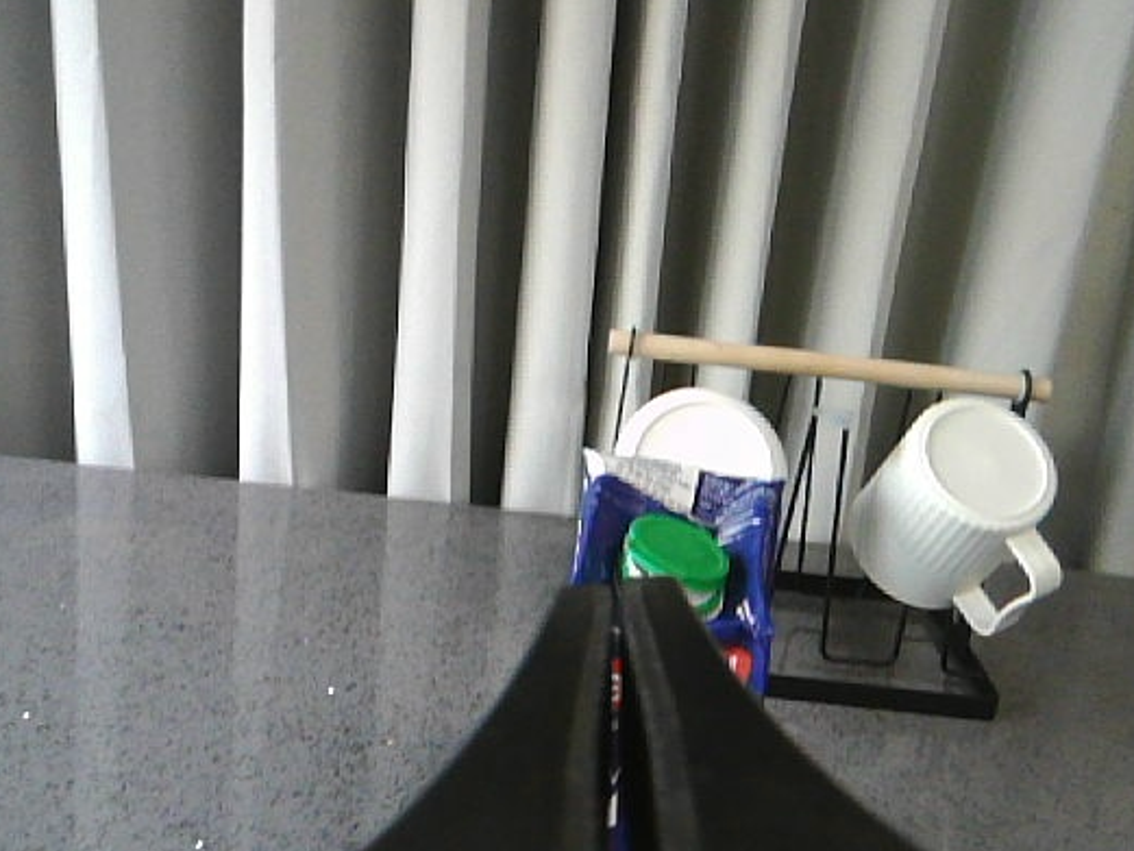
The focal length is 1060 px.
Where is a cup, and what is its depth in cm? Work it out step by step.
Pixel: (956, 499)
Endpoints: (888, 455), (1057, 585)
Apparent size = √((1057 - 888)² + (585 - 455)²) = 213 px
Physical size ≈ 10.2 cm
Distance = focal length × physical size / apparent size = 1060 × 10.2 / 213 = 50.8 cm
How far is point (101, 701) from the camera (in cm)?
51.3
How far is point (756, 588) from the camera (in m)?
0.294
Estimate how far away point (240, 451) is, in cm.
77.6
